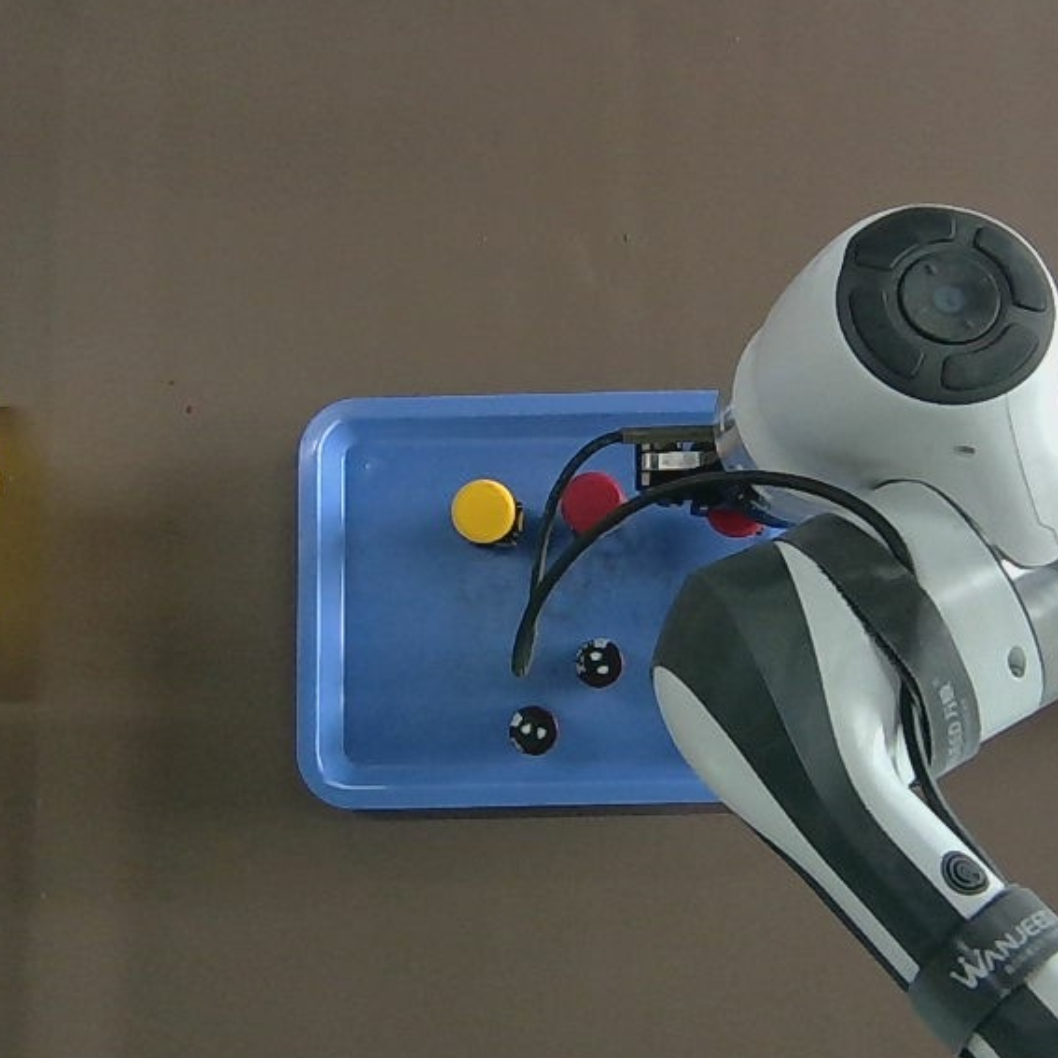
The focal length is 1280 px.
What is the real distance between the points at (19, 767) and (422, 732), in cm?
26.4
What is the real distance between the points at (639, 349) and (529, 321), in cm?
7.8
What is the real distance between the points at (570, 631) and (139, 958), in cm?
34.7
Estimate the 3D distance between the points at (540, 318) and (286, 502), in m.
0.212
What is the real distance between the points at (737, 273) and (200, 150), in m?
0.382
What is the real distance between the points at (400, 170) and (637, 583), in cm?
32.8
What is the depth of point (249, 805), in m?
0.840
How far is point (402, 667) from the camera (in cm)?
84.4
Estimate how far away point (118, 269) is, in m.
0.877
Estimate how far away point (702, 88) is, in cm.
88.9
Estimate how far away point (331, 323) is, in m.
0.876
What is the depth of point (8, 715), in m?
0.839
